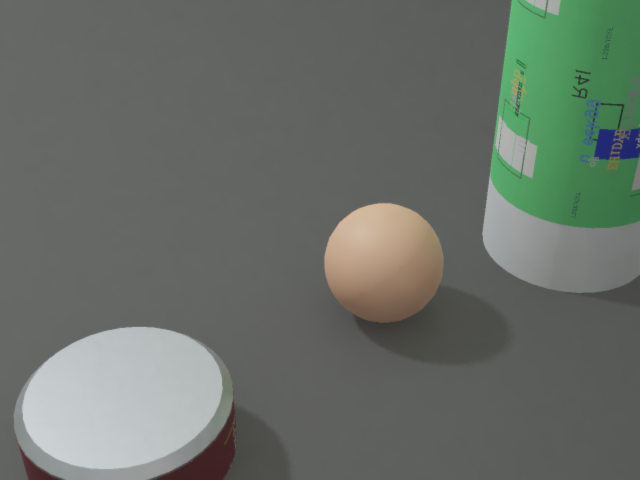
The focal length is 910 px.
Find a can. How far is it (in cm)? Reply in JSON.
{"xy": [128, 410], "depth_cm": 34.9}
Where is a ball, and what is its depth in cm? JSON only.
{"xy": [383, 262], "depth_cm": 40.8}
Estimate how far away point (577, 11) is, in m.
0.384
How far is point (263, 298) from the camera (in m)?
0.459
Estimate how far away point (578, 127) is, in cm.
41.1
